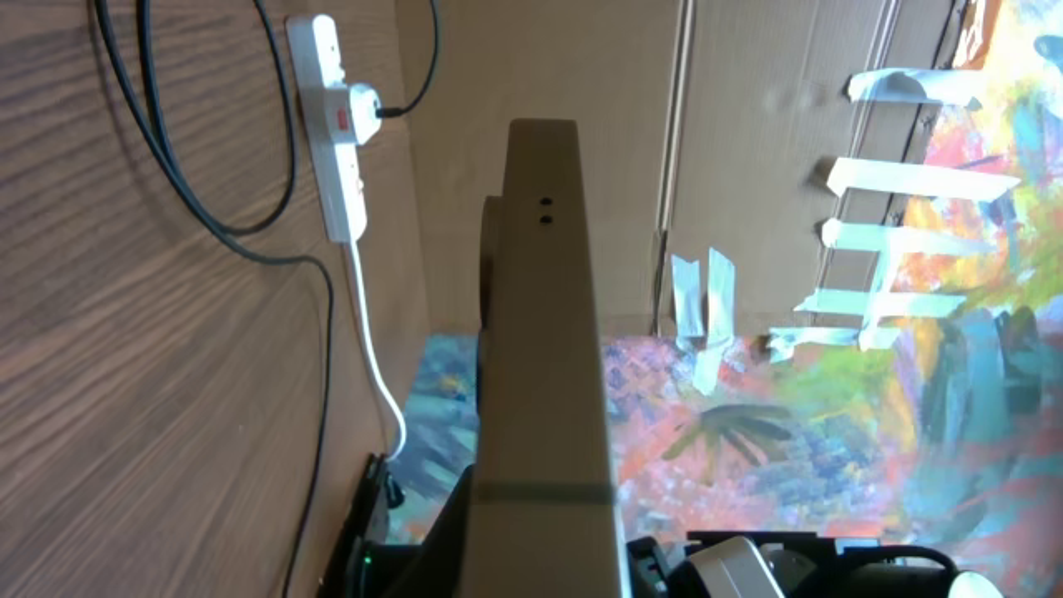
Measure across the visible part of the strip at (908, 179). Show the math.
Actual size ≈ 35.2 cm
Edge pixels: (828, 177), (1019, 182)
Size in pixels = sqrt((1019 - 828)^2 + (182 - 177)^2) = 191 px
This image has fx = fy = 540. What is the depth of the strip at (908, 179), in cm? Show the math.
Depth = focal length * actual size / size in pixels = 540 * 35.2 / 191 = 99.5 cm
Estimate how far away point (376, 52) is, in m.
0.713
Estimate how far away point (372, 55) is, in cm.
69.6
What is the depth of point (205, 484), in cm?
34.0
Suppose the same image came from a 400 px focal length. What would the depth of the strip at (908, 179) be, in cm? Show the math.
Depth = focal length * actual size / size in pixels = 400 * 35.2 / 191 = 73.7 cm
